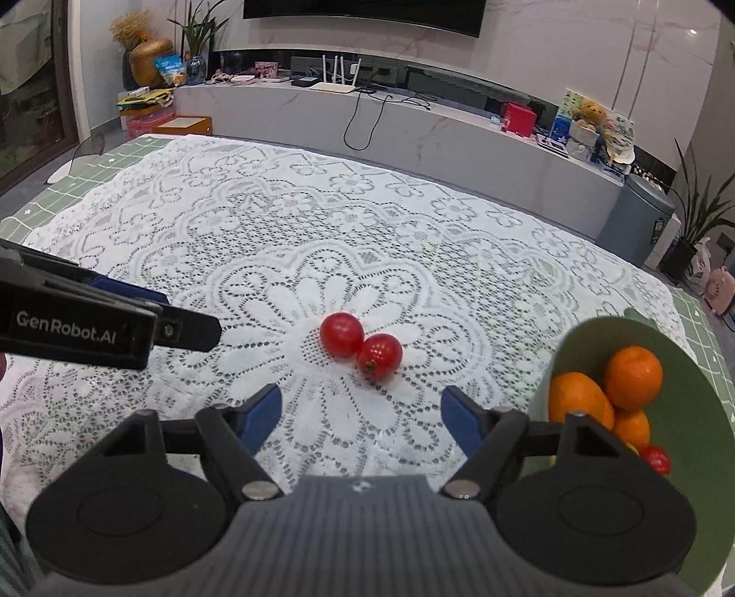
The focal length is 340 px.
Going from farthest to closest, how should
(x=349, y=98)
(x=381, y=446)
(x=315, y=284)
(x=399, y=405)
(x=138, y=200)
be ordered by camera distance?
(x=349, y=98) → (x=138, y=200) → (x=315, y=284) → (x=399, y=405) → (x=381, y=446)

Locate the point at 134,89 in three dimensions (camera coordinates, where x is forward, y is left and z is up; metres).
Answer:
(1.597, 1.559, 1.510)

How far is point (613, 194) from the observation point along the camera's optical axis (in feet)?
3.797

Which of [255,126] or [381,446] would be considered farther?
[255,126]

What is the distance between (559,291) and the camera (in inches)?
13.12

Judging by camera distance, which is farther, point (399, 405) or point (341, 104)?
point (341, 104)

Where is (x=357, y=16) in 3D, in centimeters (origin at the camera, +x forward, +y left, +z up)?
(116.0, 2.3, 136.2)

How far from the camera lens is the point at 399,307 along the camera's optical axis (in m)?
0.285

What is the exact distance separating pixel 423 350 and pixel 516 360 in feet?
0.259

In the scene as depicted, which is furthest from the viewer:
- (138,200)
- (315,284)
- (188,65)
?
(188,65)

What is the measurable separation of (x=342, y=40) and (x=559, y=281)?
1.689 metres

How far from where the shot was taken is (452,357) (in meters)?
0.254

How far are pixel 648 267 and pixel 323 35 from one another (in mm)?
2017

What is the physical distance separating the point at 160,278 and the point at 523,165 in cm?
144.9

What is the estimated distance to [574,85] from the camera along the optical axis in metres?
1.110

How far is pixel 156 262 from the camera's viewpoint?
0.945 feet

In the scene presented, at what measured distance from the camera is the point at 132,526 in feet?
0.122

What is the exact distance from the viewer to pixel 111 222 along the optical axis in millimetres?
331

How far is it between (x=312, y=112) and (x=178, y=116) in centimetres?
93.2

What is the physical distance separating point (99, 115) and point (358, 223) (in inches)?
108.80

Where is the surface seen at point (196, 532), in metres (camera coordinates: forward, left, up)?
(0.040, 0.025, -0.034)

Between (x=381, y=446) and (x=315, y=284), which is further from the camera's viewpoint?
(x=315, y=284)

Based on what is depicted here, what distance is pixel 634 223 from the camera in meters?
1.012
